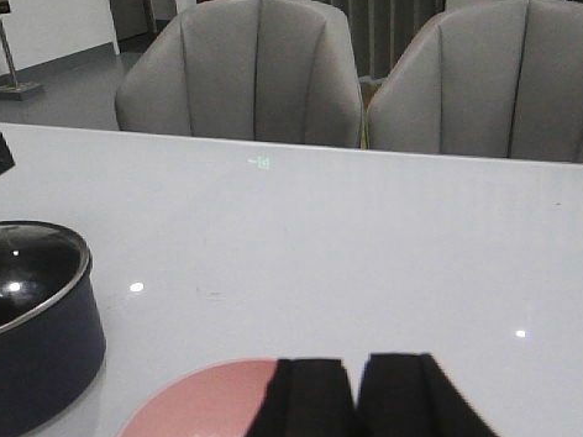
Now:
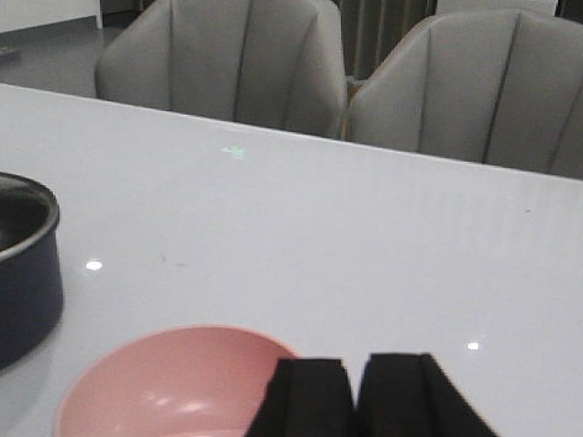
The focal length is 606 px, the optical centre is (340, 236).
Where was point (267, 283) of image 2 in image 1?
[300, 305]
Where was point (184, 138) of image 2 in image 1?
[207, 163]
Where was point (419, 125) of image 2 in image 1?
[438, 124]
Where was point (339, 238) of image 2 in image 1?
[368, 252]
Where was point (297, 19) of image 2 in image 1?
[306, 30]
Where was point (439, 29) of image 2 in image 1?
[449, 25]
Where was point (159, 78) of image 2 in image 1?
[178, 103]
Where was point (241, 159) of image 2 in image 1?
[264, 179]
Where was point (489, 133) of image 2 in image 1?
[511, 125]
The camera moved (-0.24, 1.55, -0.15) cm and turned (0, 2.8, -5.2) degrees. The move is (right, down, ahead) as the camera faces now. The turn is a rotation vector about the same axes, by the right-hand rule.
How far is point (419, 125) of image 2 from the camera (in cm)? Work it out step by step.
In image 1: (438, 124)
Lens distortion: small
Corrected for the turn = (438, 124) rotated by (0, -2.8, 5.2) degrees = (418, 133)
Disparity in y = 133 - 125 = 8 px, too small to triangulate
Depth by eye ≈ 112.8 cm
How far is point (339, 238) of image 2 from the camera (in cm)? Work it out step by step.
In image 1: (368, 252)
Lens distortion: small
Corrected for the turn = (368, 252) rotated by (0, -2.8, 5.2) degrees = (337, 253)
Disparity in y = 253 - 238 = 15 px
Pixels from centre = 253 - 236 = 17 px
Depth = (focal length * move down - pixels from centre * move ahead) / disparity = (606 * 1.55 - 17 * (-0.15)) / 15 = (939.3 - (-2.55)) / 15 = 941.85 / 15 = 62.8 cm
